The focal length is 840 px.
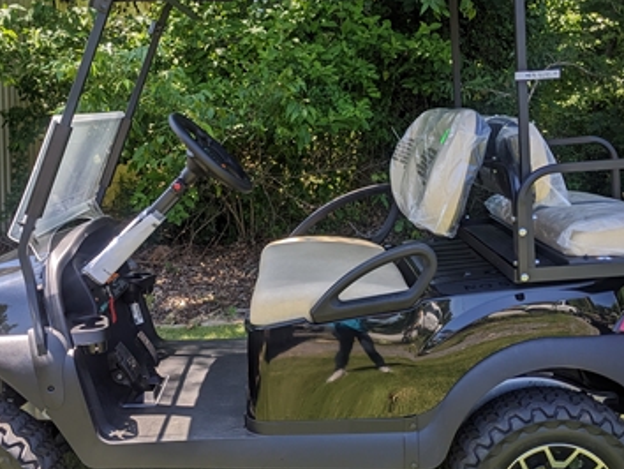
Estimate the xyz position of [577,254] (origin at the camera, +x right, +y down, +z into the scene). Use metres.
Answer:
(0.75, 0.06, 2.40)

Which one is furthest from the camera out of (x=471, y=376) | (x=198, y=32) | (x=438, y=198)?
(x=198, y=32)

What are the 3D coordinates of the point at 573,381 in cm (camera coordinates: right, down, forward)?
(81, 46, 264)

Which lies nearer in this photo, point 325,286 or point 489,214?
point 325,286

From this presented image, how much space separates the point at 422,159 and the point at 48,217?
1.37m

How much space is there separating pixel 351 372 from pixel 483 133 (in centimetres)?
95

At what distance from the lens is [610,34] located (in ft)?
20.9

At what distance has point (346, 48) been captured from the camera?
5.32 meters

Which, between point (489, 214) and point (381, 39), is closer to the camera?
point (489, 214)

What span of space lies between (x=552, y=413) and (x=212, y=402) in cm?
105

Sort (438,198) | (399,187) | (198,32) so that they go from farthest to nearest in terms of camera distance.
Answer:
(198,32) > (399,187) > (438,198)

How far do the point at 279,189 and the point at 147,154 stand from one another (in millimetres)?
1386

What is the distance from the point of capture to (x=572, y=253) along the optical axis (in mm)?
2403

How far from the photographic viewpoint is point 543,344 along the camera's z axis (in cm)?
236

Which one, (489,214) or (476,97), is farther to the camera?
(476,97)

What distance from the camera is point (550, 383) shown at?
2533 mm

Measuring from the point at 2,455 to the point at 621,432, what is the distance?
5.70ft

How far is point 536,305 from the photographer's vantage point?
7.77 ft

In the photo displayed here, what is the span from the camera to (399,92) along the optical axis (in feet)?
20.0

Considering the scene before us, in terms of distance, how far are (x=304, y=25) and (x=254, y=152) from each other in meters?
1.03

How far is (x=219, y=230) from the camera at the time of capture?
6392mm

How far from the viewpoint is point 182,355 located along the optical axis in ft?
10.5

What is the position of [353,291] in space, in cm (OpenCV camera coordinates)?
(13, 18, 259)
